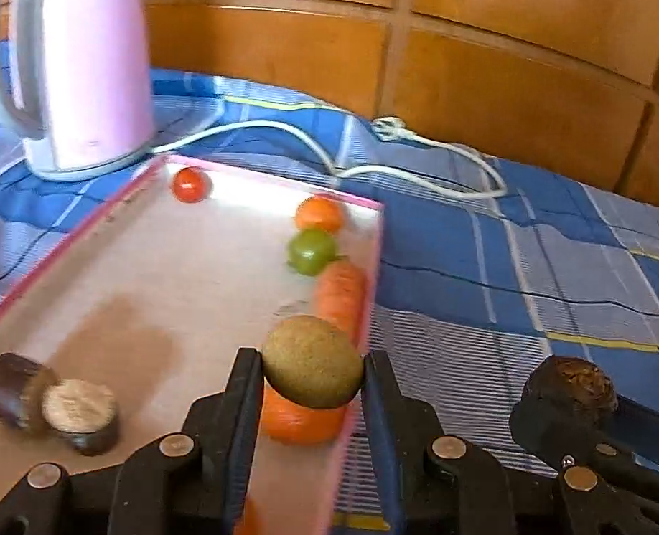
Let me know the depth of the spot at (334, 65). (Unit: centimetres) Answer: ~50.5 cm
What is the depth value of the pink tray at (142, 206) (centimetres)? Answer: ~32.2 cm
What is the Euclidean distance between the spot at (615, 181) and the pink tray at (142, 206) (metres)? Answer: ~0.633 m
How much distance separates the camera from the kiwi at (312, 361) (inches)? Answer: ~4.4 in
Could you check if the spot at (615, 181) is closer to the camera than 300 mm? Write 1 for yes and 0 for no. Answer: 0
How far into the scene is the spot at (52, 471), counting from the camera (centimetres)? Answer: ~6.4 cm
